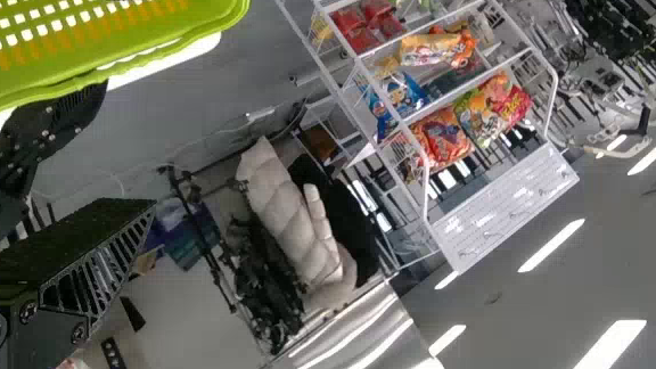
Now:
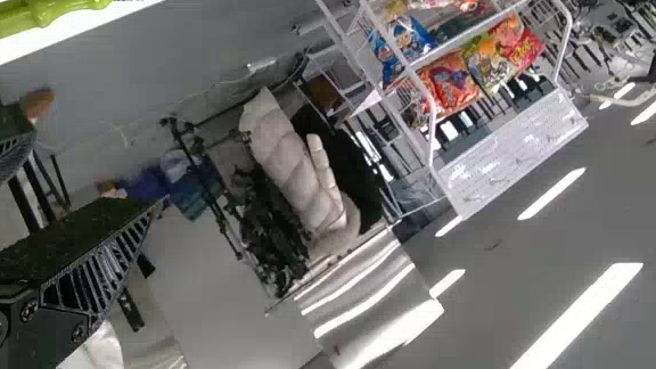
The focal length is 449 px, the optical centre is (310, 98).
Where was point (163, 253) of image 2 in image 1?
[154, 305]
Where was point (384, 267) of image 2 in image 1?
[381, 322]
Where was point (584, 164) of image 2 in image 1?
[584, 215]
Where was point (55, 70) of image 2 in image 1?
hidden
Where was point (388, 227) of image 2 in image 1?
[386, 279]
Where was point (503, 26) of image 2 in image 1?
[493, 82]
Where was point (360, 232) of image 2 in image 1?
[357, 285]
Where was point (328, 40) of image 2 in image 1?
[325, 90]
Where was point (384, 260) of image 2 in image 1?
[381, 314]
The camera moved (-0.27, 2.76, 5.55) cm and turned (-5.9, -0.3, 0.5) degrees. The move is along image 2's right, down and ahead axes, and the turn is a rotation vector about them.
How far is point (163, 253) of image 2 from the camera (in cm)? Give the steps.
Same point in image 1: (154, 305)
Lens distortion: small
Without the rotation = (154, 305) rotated by (5.9, 0.3, -0.5) degrees = (164, 252)
Shift in x = 164 − 163 = 1 px, too small to triangulate
Estimated depth ≈ 435.4 cm
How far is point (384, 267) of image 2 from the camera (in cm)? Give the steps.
Same point in image 1: (381, 322)
Lens distortion: small
Without the rotation = (381, 322) rotated by (5.9, 0.3, -0.5) degrees = (382, 266)
Shift in x = 382 − 384 = -2 px, too small to triangulate
Estimated depth ≈ 375.9 cm
